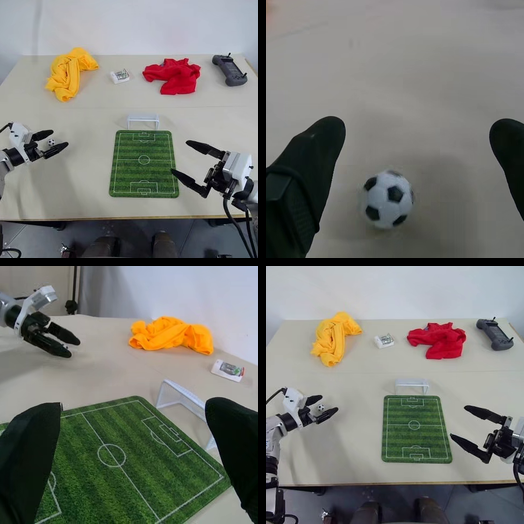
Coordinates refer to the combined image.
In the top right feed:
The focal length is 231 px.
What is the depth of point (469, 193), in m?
0.104
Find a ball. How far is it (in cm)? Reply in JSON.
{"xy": [388, 200], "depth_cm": 9.4}
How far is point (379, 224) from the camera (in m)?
0.093
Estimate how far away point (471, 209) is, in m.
0.098
